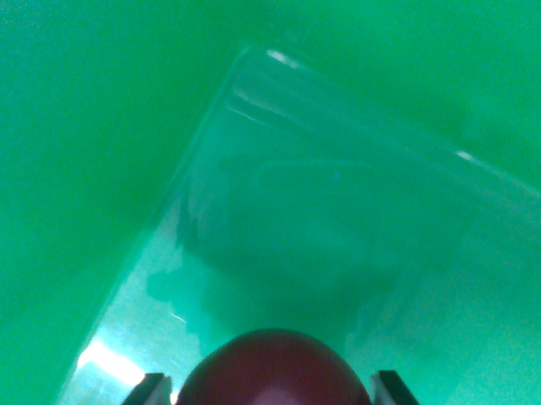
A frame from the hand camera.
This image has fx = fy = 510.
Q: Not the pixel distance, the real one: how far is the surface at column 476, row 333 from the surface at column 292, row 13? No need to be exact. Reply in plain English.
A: Just about 13 cm.
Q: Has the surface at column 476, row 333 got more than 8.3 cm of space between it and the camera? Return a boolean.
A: True
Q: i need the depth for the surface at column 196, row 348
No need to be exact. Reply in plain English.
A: 19 cm from the camera.
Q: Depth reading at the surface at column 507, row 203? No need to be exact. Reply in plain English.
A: About 18 cm.
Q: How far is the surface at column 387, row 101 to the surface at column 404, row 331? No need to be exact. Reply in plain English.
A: Straight line: 8 cm.
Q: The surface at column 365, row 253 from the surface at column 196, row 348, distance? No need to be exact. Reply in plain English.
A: Just about 7 cm.
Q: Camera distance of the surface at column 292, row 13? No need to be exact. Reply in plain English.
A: Approximately 16 cm.
